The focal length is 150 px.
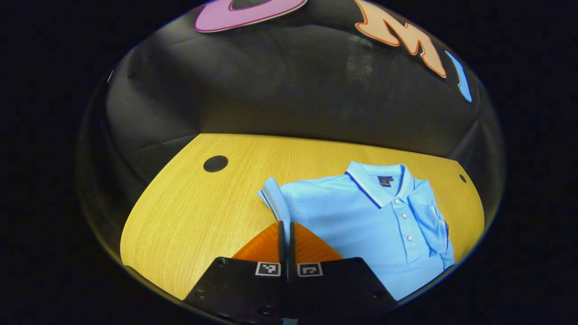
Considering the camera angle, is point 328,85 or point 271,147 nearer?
point 328,85

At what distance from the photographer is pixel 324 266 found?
0.060 metres

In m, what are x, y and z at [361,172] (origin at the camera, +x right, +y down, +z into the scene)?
(0.140, 0.015, 0.254)

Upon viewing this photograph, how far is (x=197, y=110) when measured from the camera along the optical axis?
0.294 m

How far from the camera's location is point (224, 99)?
276 millimetres

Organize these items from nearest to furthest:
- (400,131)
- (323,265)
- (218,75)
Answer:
(323,265) → (218,75) → (400,131)

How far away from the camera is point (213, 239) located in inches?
5.55

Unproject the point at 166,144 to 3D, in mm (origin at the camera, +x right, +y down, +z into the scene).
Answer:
(-387, -75, 330)

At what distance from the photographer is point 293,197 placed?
0.681 feet

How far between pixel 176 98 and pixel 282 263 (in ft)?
1.435

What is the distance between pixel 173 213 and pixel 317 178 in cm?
25.3

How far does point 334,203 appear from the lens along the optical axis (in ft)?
0.677

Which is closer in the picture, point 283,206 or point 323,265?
point 323,265

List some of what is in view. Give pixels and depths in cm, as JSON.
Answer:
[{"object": "wooden table", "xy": [189, 212], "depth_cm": 16.8}, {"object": "light blue polo shirt", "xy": [361, 216], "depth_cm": 18.5}]

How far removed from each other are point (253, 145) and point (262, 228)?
21.9cm

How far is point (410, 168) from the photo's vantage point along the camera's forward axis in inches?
10.90

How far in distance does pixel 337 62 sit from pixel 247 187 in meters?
0.310

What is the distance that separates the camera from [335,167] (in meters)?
0.275
